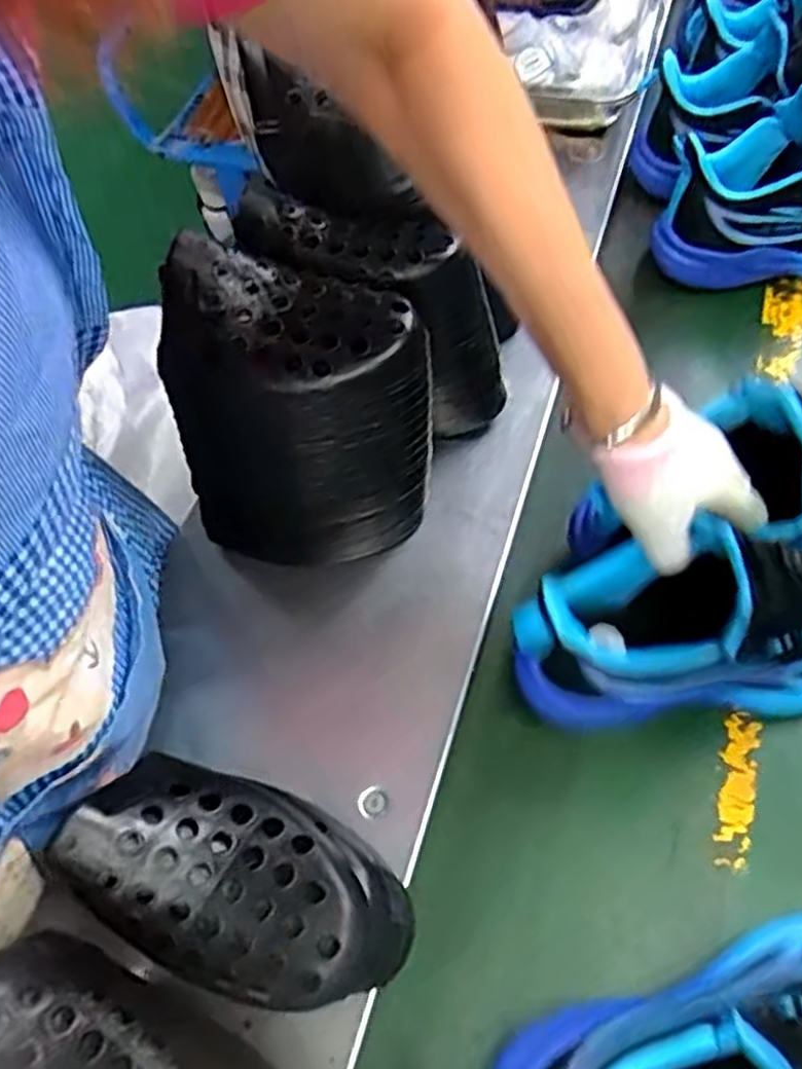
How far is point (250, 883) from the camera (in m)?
0.34
